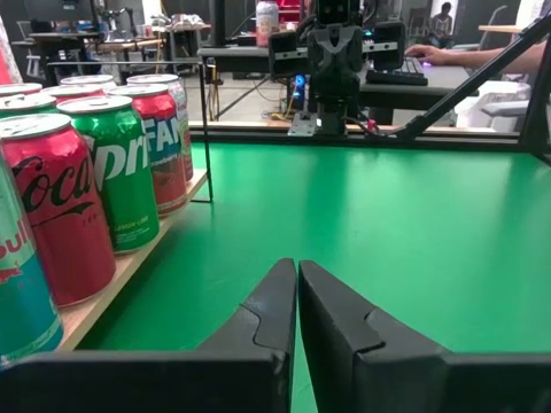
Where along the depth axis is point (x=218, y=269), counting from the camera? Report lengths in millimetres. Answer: about 366 millimetres
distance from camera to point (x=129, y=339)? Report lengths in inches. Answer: about 11.1 inches
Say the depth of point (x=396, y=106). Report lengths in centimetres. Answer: about 94.8 centimetres
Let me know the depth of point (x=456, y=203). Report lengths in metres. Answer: about 0.493 metres
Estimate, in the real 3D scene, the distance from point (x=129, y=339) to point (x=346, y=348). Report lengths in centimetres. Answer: about 26.3 centimetres
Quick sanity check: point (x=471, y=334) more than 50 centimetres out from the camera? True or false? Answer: false
